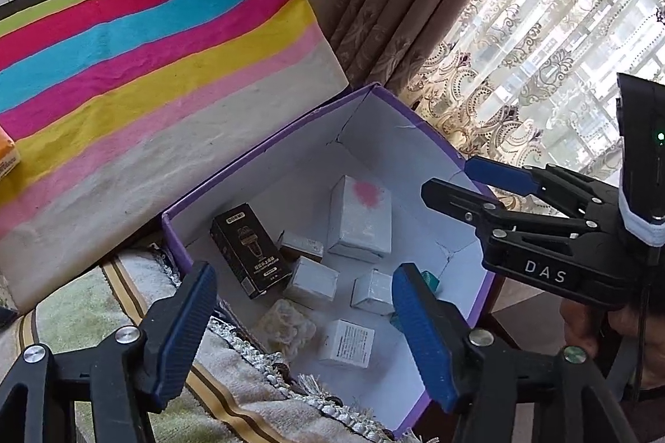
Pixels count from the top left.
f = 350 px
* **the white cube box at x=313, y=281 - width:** 4.6 cm
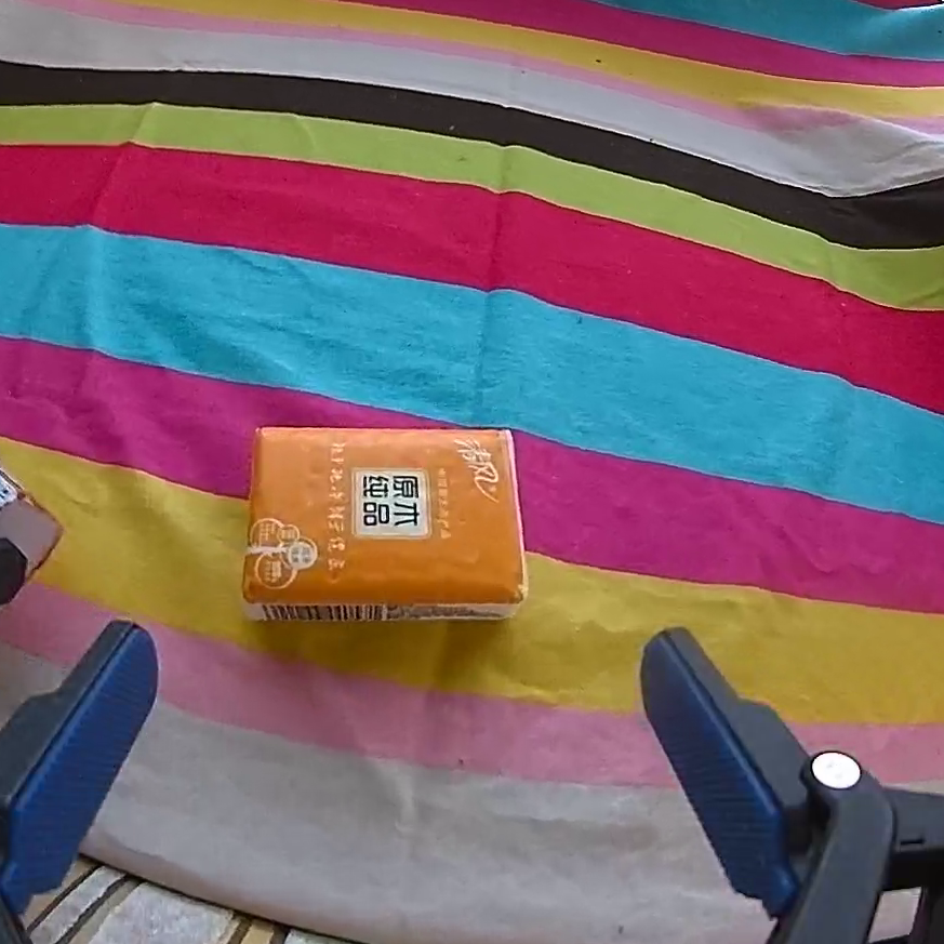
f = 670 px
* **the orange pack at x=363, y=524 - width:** 7.2 cm
